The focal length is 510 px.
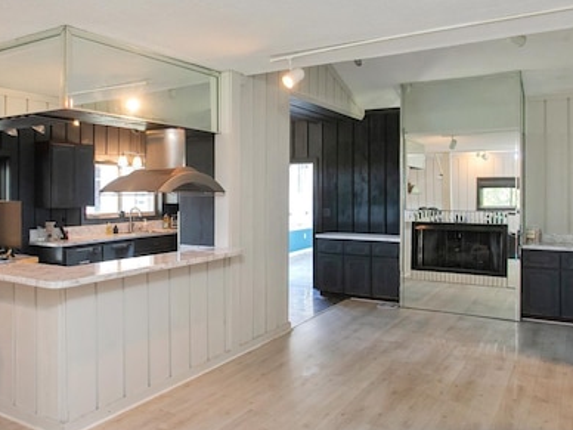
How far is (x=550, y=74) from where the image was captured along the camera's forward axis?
574 cm

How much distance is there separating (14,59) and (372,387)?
3604mm

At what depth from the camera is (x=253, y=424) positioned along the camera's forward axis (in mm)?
3241

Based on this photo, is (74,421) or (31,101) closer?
(74,421)

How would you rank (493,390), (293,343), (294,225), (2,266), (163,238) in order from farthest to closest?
1. (294,225)
2. (163,238)
3. (293,343)
4. (493,390)
5. (2,266)

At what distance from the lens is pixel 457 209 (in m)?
6.41

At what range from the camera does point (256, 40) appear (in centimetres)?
349

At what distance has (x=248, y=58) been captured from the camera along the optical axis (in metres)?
3.97

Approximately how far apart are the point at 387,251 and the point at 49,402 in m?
4.68

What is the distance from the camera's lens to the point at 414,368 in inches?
171

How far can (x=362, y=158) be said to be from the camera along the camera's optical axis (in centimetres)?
732

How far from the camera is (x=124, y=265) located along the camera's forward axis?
3425 millimetres

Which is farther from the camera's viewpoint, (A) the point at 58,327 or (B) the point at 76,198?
(B) the point at 76,198

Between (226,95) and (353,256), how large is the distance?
3.37m

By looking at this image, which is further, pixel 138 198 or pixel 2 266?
pixel 138 198

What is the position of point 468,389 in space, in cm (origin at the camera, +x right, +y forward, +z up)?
(131, 392, -126)

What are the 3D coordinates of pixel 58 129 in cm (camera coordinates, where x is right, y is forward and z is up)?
(-270, 581, 101)

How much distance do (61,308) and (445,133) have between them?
496cm

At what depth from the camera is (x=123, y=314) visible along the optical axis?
3393 millimetres

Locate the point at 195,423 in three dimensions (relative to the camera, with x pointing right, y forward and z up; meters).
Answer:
(-0.57, 3.24, -1.29)

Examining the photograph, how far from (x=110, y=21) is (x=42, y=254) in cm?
358

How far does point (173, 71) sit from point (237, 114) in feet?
2.37

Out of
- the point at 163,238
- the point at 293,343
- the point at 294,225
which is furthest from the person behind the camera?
the point at 294,225
